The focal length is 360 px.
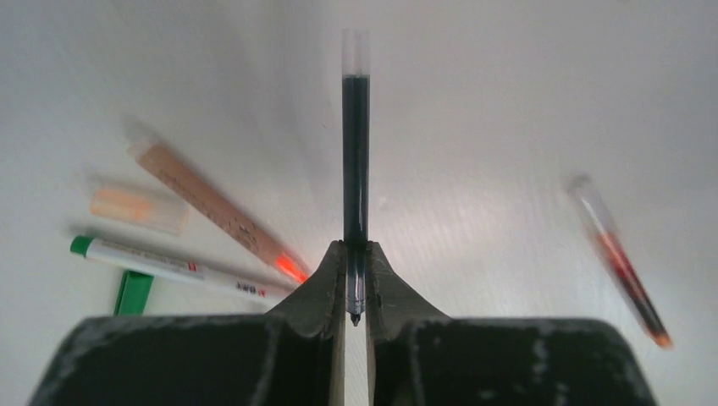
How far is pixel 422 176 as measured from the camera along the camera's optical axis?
0.180 meters

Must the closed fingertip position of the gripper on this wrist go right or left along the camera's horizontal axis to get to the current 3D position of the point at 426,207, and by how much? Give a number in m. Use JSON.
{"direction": "right", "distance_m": 0.035}

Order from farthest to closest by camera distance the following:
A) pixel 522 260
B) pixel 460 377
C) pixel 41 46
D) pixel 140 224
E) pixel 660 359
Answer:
pixel 660 359 → pixel 522 260 → pixel 140 224 → pixel 41 46 → pixel 460 377

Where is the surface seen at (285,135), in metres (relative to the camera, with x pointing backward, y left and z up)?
(-0.164, 0.034, 0.031)

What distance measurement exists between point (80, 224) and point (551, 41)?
0.763 feet

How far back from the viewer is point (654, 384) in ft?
0.873

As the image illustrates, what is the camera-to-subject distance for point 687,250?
21.8 centimetres

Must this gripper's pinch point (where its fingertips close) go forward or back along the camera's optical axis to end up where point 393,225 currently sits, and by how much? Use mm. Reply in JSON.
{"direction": "forward", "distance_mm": 40}

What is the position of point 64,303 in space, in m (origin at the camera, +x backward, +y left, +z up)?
(-0.186, 0.153, -0.051)

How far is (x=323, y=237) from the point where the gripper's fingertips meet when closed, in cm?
4.2

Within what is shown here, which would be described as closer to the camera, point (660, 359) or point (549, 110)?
point (549, 110)

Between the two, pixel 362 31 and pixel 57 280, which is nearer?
pixel 362 31

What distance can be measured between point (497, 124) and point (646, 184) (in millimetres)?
97

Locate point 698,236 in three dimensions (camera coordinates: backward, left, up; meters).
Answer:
(-0.214, -0.201, -0.019)

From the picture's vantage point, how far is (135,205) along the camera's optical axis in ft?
0.552

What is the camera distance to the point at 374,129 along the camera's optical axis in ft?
0.551

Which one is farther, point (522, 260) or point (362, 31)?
point (522, 260)

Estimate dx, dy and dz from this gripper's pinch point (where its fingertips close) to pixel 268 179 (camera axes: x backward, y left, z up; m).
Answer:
(-0.022, 0.042, 0.029)

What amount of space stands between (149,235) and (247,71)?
3.66 inches

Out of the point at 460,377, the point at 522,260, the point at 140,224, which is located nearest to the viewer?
the point at 460,377

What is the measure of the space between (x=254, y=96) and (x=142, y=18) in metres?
0.050

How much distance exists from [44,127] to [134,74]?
4.6 centimetres

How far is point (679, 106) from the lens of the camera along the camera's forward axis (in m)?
0.180

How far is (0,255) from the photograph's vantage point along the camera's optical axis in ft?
0.564

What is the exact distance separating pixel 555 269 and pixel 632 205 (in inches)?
2.11

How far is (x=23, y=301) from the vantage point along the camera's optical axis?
183mm

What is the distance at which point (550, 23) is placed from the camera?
158 mm
